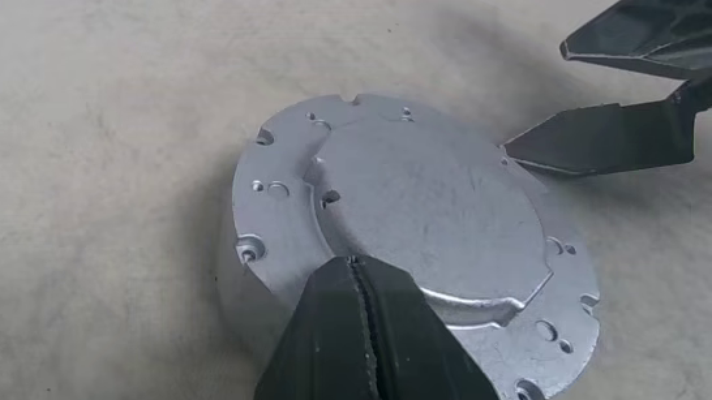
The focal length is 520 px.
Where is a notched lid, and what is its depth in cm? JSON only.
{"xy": [425, 194], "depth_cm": 12.4}
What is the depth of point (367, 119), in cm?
13.9
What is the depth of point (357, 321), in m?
0.071
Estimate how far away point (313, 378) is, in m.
0.063
